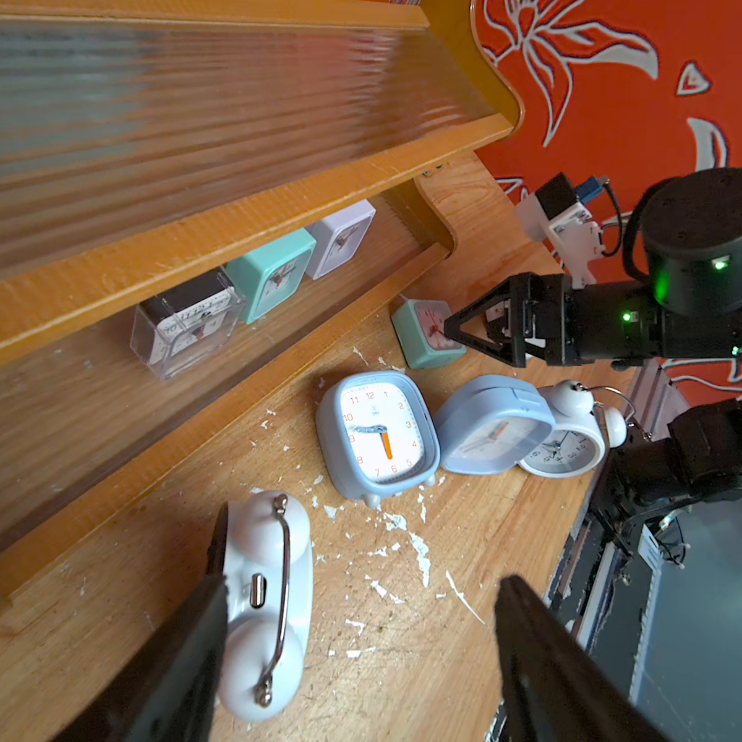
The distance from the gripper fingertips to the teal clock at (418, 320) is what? about 13.2 in
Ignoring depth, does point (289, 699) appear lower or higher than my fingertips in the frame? lower
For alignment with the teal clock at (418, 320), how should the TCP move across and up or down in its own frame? 2.4 in to the right, 2.6 in down
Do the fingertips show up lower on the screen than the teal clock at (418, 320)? yes
